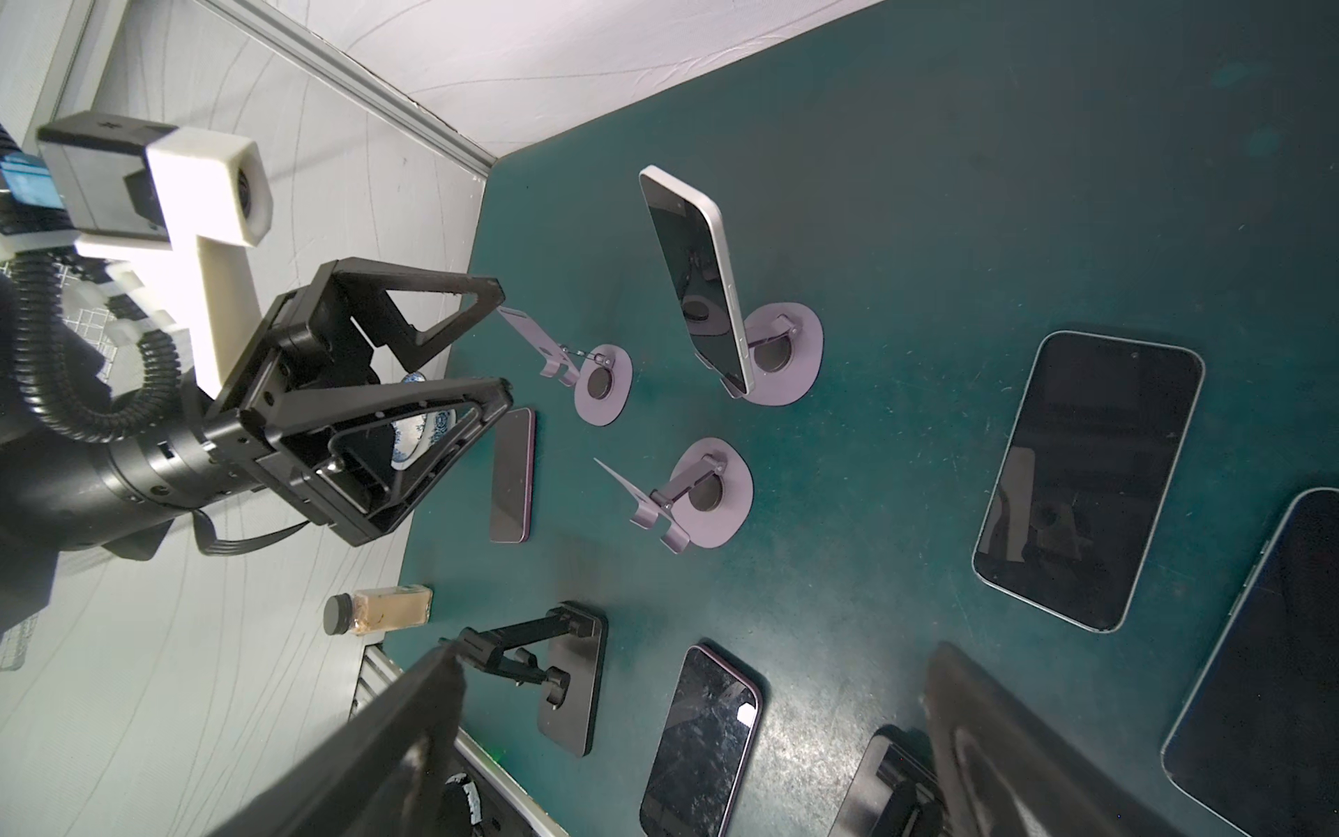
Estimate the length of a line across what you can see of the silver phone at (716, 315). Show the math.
True size ≈ 15.1 cm
Opposite edges: (673, 177), (741, 394)
Apparent size = √((741 - 673)² + (394 - 177)²) = 227 px
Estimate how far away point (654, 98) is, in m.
0.57
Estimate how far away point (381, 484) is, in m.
0.20
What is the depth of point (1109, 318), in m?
0.28
